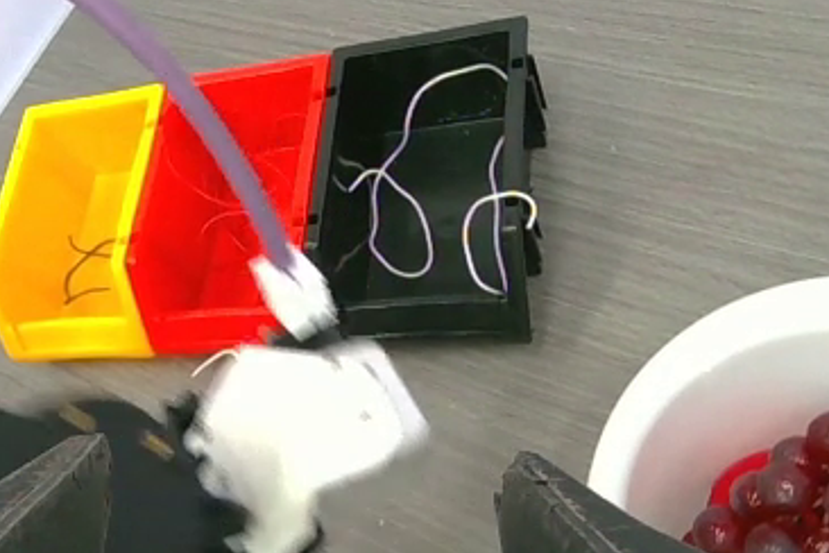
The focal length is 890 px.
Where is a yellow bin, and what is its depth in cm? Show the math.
Location: (53, 282)
Edges: (61, 358), (74, 100)
Size in pixels = √((74 - 61)² + (358 - 100)²) = 258 px
True size ≈ 18.3 cm
Depth = focal length · true size / size in pixels = 890 · 18.3 / 258 = 63.1 cm
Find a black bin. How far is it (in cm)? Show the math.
Location: (426, 295)
Edges: (421, 333), (430, 32)
Size in pixels = √((430 - 421)² + (333 - 32)²) = 301 px
True size ≈ 18.0 cm
Depth = focal length · true size / size in pixels = 890 · 18.0 / 301 = 53.2 cm
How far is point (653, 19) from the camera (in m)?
0.559
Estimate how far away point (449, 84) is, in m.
0.546
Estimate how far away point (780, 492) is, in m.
0.329
